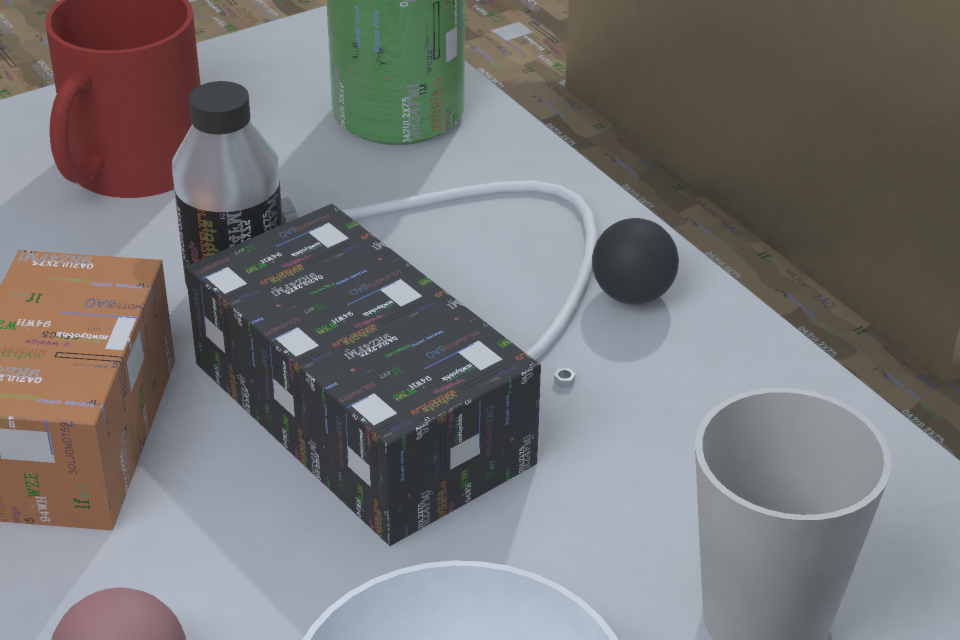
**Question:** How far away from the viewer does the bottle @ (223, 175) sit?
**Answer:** 89.9 centimeters

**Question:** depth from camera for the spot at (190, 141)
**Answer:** 90.4 centimeters

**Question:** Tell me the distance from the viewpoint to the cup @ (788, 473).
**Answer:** 78.4 centimeters

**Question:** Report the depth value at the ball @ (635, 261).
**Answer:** 94.3 centimeters

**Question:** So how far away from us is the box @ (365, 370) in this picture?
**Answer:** 82.8 centimeters

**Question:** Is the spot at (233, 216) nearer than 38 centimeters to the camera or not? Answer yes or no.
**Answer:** no

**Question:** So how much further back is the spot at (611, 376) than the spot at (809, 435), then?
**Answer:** 15.6 centimeters

